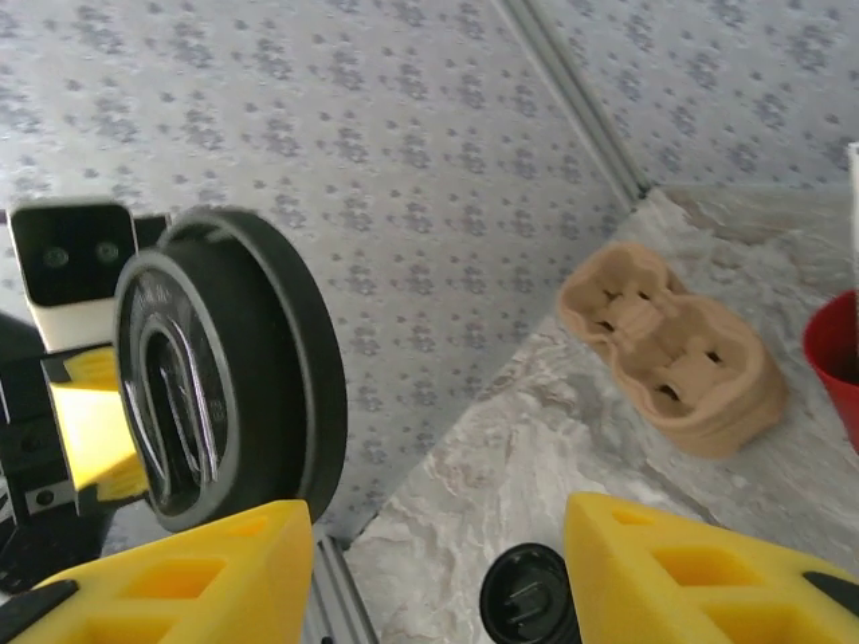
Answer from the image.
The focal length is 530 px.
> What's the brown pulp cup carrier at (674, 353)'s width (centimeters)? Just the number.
10.5
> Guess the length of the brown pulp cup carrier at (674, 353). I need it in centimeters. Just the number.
22.5
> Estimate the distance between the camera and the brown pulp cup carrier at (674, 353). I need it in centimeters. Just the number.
46.6
